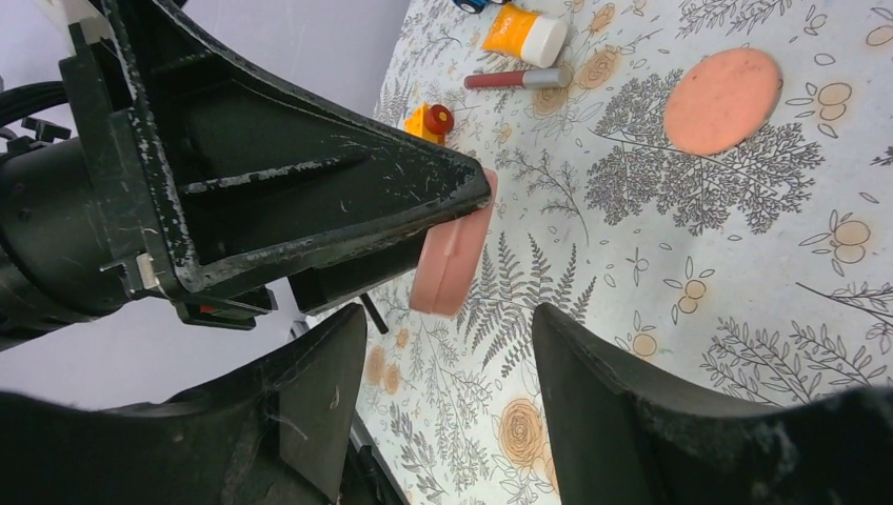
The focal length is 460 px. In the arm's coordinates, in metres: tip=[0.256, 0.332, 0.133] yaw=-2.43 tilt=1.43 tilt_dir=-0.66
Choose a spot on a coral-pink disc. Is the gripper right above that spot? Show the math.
Coral-pink disc: at (723, 97)
Spot straight below the gripper: (448, 313)
Error right in the image: about 0.061 m
Error up in the image: about 0.114 m
Image right, in the arm's axes = (cos(yaw), sin(yaw)) = (cos(-2.43), sin(-2.43)) = (-0.757, -0.653)
Image up, in the arm's axes = (-sin(yaw), cos(yaw)) = (0.653, -0.757)
Move = error right * image right + error up * image up = 0.061 * (-0.757, -0.653) + 0.114 * (0.653, -0.757) = (0.028, -0.126) m
Goal = tip + move = (0.256, 0.332) + (0.028, -0.126) = (0.284, 0.206) m
Length of the move = sqrt(0.028^2 + (-0.126)^2) = 0.129 m
Lined up (within 0.02 m)? 0.129 >= 0.02, so no
